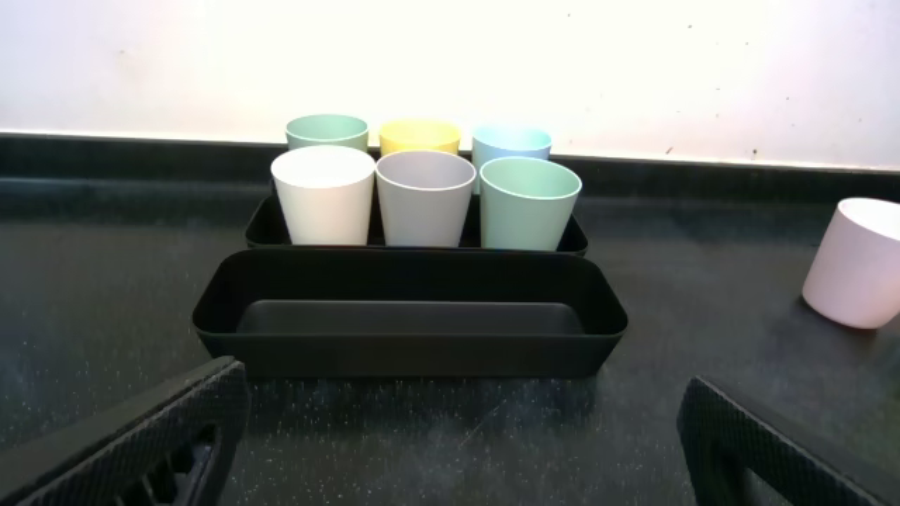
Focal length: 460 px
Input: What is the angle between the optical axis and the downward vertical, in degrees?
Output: 57 deg
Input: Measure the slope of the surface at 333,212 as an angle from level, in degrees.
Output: 84 deg
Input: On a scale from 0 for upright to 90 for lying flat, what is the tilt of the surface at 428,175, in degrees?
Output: 24 deg
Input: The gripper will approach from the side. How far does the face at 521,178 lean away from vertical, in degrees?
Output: 24 deg
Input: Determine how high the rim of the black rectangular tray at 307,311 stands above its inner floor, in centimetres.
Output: 4 cm
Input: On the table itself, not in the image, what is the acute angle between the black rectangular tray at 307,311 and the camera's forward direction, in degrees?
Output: 82 deg
